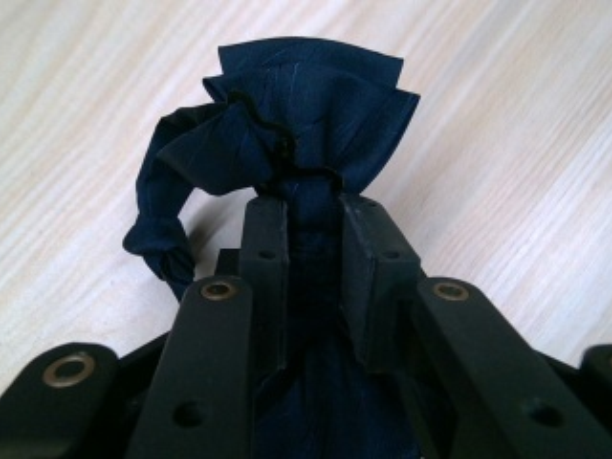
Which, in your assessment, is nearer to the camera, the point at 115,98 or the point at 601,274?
the point at 601,274

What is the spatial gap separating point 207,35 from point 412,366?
16.7cm

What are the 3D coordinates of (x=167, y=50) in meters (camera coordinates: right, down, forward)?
(-0.063, -0.081, 0.183)

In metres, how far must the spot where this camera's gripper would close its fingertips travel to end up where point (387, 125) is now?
0.035

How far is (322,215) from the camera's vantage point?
11.1cm

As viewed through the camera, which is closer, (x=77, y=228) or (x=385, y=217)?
(x=385, y=217)

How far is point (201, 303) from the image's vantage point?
0.072 metres

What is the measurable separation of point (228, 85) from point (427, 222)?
3.66 inches

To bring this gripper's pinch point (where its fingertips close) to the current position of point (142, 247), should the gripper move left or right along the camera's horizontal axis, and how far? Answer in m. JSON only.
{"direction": "left", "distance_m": 0.055}

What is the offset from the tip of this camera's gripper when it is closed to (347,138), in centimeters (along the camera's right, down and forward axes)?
(0.7, -2.7, 0.2)

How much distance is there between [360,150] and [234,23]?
0.360ft

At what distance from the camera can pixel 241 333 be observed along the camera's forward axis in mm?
65

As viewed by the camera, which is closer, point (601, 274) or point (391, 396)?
point (391, 396)

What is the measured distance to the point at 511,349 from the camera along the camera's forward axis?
2.48 inches

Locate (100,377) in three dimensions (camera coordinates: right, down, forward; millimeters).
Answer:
(-29, 21, 57)

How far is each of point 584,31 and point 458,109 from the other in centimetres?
6.2

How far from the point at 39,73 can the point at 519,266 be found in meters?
0.222

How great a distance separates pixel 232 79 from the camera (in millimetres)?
109

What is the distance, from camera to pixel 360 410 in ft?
0.316

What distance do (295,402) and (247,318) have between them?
41mm

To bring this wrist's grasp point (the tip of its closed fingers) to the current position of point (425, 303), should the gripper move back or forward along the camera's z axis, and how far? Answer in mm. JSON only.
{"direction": "back", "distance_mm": 38}

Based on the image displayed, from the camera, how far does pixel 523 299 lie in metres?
0.156

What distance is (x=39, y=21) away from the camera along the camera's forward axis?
0.191 m

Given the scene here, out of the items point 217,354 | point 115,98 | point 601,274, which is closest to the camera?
point 217,354

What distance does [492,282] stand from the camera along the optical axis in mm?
157

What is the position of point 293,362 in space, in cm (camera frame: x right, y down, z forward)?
(-0.3, 3.3, 10.2)

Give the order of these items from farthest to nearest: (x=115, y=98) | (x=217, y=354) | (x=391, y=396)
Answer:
(x=115, y=98) → (x=391, y=396) → (x=217, y=354)
